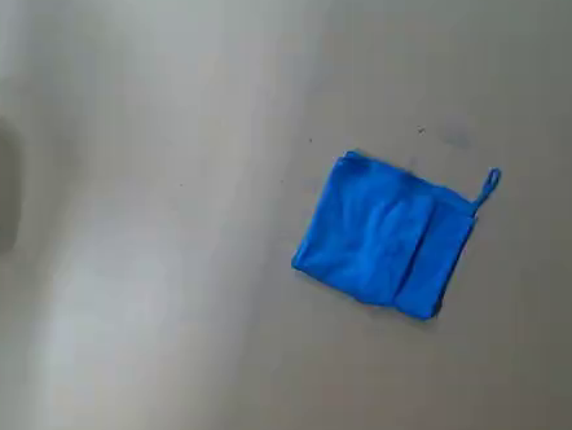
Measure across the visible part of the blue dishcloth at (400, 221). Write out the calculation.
Physical size: about 16.9 cm
Edges: (325, 188), (461, 249)
Size in the image = sqrt((461 - 325)^2 + (249 - 188)^2) = 149 px
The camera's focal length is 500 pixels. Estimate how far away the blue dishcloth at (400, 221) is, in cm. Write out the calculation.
Distance from the camera = focal length * physical size / size in the image = 500 * 16.9 / 149 = 56.7 cm
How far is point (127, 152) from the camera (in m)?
0.567
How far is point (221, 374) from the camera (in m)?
0.605
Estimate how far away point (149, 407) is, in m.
0.614
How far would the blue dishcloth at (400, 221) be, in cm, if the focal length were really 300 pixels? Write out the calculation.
Distance from the camera = focal length * physical size / size in the image = 300 * 16.9 / 149 = 34.0 cm
